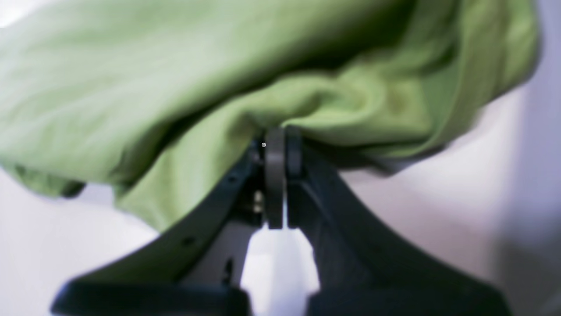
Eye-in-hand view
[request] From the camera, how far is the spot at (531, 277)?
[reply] Approx. 10.2cm.
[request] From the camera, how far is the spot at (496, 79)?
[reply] Approx. 12.1cm.
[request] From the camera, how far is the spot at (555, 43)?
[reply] Approx. 11.9cm.
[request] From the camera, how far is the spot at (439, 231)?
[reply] Approx. 11.5cm.
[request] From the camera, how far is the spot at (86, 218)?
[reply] Approx. 17.6cm.
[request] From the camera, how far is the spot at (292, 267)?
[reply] Approx. 13.1cm.
